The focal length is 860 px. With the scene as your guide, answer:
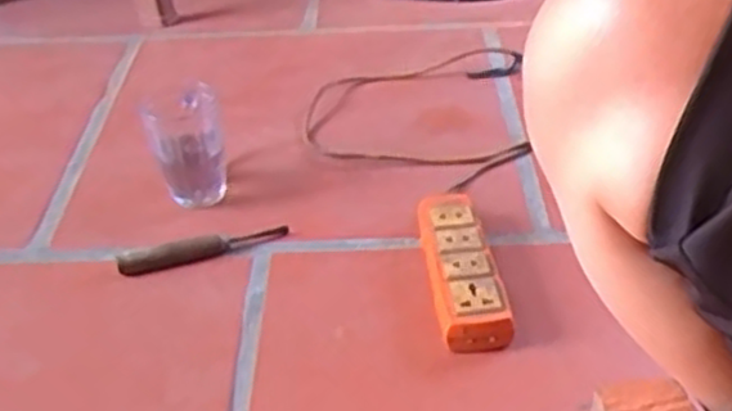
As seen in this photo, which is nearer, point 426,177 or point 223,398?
point 223,398

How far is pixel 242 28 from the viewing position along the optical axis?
1.35 m

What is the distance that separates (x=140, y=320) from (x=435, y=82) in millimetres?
537

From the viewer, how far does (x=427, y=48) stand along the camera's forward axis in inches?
48.05

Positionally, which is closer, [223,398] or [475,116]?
[223,398]

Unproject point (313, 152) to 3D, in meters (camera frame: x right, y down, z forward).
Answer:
(-0.061, -0.062, 1.019)

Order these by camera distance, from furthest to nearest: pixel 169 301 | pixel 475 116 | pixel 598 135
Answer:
pixel 475 116 → pixel 169 301 → pixel 598 135

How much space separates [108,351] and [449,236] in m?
0.32

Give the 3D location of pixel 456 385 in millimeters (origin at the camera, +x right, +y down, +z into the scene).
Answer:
(76, 152, 712)

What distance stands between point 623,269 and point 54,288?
631 millimetres

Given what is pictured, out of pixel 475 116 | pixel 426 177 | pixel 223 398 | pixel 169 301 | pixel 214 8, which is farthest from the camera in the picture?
pixel 214 8

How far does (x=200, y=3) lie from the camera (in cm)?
138.4

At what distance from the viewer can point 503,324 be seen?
2.387ft

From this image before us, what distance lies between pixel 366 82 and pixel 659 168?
34.24 inches

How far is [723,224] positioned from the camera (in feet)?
0.97

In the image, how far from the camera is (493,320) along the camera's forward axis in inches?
28.51

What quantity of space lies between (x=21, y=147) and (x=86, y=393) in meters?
0.49

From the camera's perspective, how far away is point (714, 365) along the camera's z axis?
1.190 ft

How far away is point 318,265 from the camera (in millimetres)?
849

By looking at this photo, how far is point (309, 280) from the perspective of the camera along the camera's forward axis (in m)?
0.83

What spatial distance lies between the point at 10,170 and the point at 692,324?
0.94 metres

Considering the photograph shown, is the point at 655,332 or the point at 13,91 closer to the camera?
the point at 655,332

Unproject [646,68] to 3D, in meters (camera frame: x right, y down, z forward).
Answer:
(0.100, -0.049, 0.306)
